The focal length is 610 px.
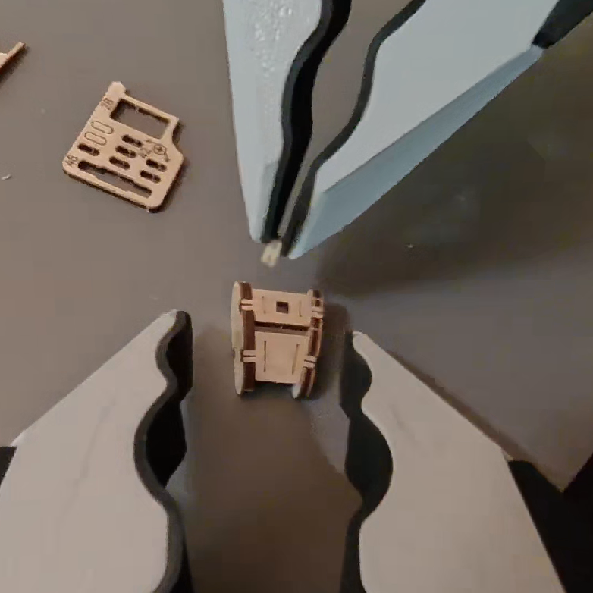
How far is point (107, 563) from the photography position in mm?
71

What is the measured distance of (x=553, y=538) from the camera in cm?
7.7

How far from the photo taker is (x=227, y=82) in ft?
0.69

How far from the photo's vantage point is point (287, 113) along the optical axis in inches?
4.88

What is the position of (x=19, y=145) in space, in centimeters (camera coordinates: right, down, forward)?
(-7.7, -4.0, 17.5)

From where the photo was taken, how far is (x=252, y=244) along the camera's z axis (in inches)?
7.11

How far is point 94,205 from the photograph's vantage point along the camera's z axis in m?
0.17

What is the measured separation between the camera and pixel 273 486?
14.6cm

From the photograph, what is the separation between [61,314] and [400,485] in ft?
0.34

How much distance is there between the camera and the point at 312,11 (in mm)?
115

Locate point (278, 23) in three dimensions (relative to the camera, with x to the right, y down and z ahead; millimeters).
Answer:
(-3, -47, 118)

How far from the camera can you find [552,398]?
18.4cm

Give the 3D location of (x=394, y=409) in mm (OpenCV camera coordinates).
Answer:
(17, 20, 103)
